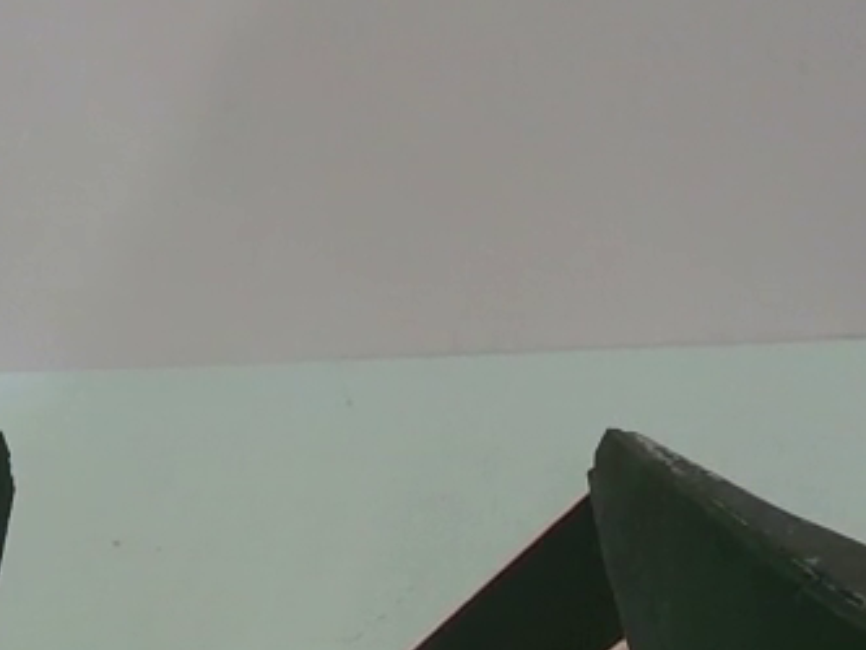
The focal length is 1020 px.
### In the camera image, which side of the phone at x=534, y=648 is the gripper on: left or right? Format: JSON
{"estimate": "left"}

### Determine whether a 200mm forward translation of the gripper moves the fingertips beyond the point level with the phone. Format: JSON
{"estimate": true}

